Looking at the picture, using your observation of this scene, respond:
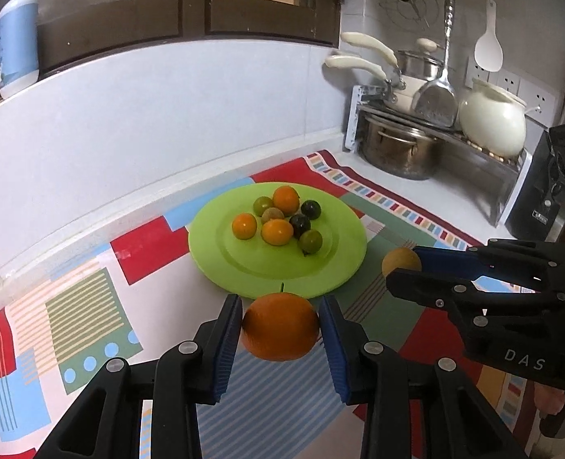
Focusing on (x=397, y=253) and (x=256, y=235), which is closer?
(x=397, y=253)

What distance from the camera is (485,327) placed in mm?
72

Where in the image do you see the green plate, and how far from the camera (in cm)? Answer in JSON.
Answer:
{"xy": [221, 257], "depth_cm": 27.3}

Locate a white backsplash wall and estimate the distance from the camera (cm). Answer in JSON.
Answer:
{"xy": [160, 122], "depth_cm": 27.5}

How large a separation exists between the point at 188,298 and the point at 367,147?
1.561 feet

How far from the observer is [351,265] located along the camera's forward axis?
0.265 m

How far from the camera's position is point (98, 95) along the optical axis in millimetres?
197

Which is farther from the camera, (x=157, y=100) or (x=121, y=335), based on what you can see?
(x=157, y=100)

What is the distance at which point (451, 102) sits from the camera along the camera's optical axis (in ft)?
1.182

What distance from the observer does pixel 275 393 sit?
17.3 centimetres

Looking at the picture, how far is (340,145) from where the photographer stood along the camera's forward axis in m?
0.559

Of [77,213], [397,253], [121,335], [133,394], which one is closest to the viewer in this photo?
[133,394]

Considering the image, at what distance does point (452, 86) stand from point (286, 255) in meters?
0.455

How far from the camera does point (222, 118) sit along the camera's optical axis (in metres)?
0.338

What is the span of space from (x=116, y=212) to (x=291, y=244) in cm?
23.6

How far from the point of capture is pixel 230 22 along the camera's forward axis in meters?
0.303

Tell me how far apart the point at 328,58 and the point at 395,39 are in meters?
0.263

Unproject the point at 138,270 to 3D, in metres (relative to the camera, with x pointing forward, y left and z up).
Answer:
(0.264, 0.174, -0.048)

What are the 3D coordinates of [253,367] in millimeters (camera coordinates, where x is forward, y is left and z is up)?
(191, 25, -118)

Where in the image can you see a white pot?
[491,118]

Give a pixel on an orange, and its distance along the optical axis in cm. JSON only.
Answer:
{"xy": [280, 326], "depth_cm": 10.7}
